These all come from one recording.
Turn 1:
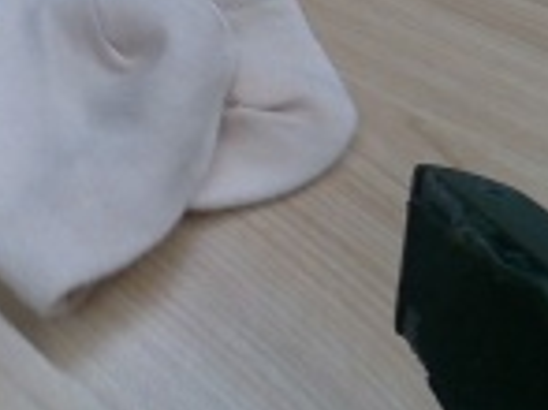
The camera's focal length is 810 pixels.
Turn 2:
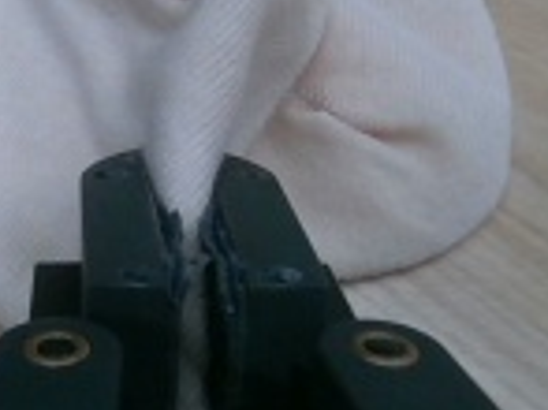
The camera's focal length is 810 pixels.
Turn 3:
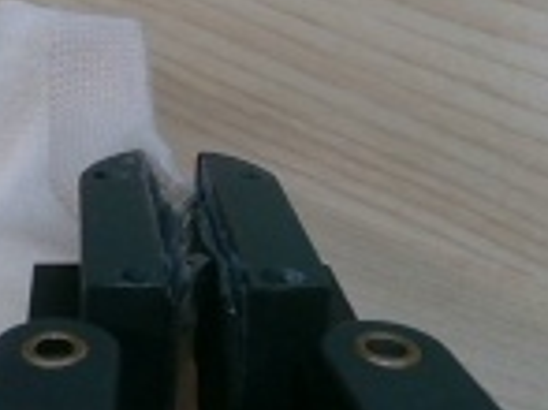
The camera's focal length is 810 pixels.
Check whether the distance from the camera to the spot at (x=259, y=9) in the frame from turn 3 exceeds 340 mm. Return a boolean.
false
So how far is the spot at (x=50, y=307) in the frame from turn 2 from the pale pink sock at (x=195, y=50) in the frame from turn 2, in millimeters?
33 mm
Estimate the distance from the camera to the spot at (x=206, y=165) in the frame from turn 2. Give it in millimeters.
91 mm
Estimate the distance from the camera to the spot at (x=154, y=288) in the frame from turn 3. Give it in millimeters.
75 mm
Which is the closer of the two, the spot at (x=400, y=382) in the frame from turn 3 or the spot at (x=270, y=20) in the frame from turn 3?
the spot at (x=400, y=382) in the frame from turn 3
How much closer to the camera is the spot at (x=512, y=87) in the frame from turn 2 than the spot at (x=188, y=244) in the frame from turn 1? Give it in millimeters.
50 mm
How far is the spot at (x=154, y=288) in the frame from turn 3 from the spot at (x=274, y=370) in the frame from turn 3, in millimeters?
13 mm
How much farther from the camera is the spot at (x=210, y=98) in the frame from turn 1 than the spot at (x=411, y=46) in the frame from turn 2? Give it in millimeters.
70 mm
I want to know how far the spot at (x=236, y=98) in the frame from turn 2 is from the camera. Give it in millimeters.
92 mm
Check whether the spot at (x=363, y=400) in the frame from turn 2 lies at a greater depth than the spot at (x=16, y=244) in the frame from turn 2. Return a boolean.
false
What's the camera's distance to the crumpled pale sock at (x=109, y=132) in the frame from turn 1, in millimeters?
170 mm
